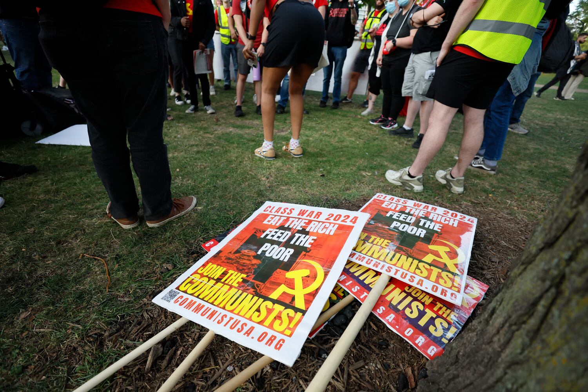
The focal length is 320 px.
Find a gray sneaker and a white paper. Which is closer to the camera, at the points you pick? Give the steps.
Gray sneaker: at (405, 180), depth ≈ 174.9 cm
White paper: at (69, 136), depth ≈ 228.4 cm
Comparison: 174.9 < 228.4
Closer: gray sneaker
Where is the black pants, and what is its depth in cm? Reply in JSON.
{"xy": [118, 98], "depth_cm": 114.5}
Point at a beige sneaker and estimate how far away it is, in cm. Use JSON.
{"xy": [176, 210], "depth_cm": 141.2}
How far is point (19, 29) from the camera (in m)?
2.357
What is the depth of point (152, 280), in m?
1.097
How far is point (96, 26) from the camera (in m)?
0.989
